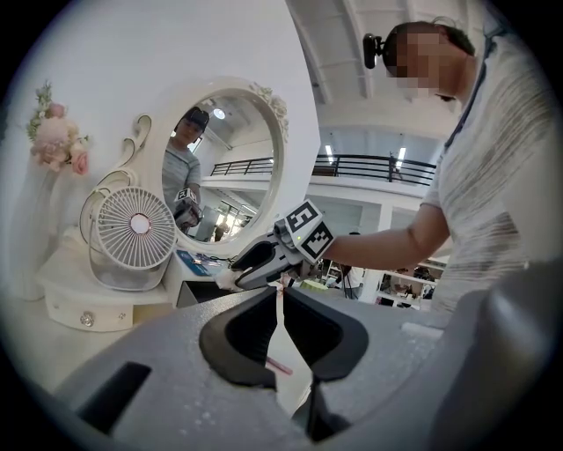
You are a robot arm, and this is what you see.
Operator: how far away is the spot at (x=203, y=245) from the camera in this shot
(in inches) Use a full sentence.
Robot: The spot at (x=203, y=245) sits 14.7 inches from the camera.
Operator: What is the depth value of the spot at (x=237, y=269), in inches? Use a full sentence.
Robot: The spot at (x=237, y=269) appears at a camera distance of 9.6 inches.
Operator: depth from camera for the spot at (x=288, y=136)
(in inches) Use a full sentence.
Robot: The camera is separated from the spot at (x=288, y=136) by 23.1 inches.
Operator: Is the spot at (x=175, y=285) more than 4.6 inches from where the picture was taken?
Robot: yes
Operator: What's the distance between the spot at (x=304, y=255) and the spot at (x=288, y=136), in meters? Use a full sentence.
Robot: A straight line from the spot at (x=304, y=255) to the spot at (x=288, y=136) would be 0.608 meters long.
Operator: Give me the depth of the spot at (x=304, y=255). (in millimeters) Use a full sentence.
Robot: In this image, the depth of the spot at (x=304, y=255) is roughly 207 millimeters.
